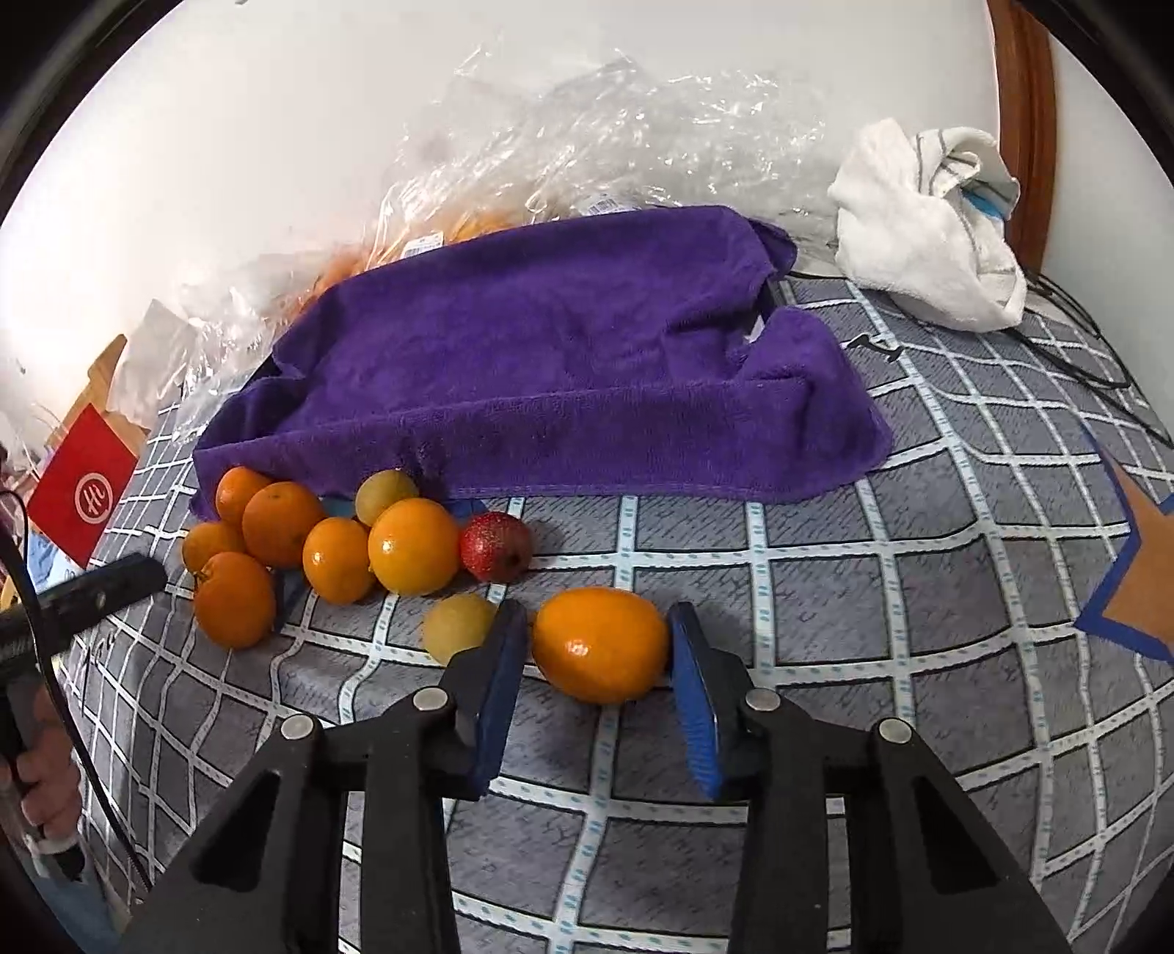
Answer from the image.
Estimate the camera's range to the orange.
10.0 cm.
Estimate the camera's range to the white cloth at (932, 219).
15.4 cm.
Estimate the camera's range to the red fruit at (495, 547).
13.9 cm.
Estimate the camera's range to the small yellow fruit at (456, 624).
12.4 cm.
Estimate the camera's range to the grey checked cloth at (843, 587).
12.0 cm.
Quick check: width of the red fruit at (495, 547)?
2.4 cm.
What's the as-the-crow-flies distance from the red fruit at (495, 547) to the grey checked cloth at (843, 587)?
10.8 cm.
